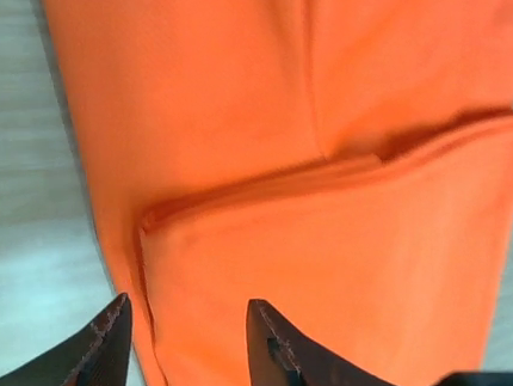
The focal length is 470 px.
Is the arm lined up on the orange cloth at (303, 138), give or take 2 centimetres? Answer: no
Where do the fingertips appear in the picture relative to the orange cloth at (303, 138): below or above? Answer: below
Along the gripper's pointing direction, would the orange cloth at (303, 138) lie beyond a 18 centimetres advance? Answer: no
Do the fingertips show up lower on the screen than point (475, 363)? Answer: no
